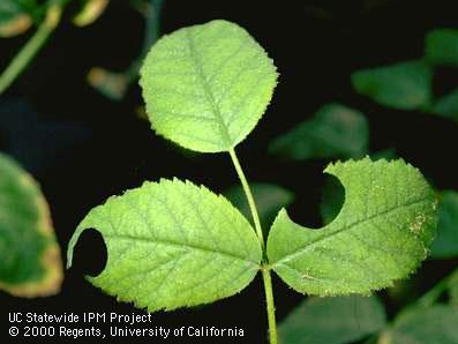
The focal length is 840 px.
depth from camera for the leaf midrib at x=339, y=231
I need it in millimetres. No need to be exact. Tell me briefly.
The leaf midrib at x=339, y=231 has a depth from the camera of 179 mm.
depth from camera for the plant stem at x=248, y=196
I need it in millimetres. No need to be exact. Tell me briefly.
The plant stem at x=248, y=196 has a depth from the camera of 179 mm.
depth from camera for the green leaflet at x=173, y=246
I need it in millimetres. No need to be exact. Tell me briefly.
The green leaflet at x=173, y=246 has a depth from the camera of 176 mm.
depth from camera for the surface at x=380, y=231
I need it in millimetres. No need to be exact. Tell me briefly.
The surface at x=380, y=231 has a depth from the camera of 178 mm.
depth from camera for the surface at x=380, y=266
I need it in millimetres. No need to be exact. Tell me briefly.
The surface at x=380, y=266 has a depth from the camera of 177 mm.
depth from camera for the surface at x=288, y=252
I need it in millimetres. No need to be exact. Tell me briefly.
The surface at x=288, y=252 has a depth from the camera of 179 mm.
Find the depth of the surface at x=237, y=89. I need it in millimetres. No need to be exact. Tell me briefly.
The camera is separated from the surface at x=237, y=89 by 188 mm.
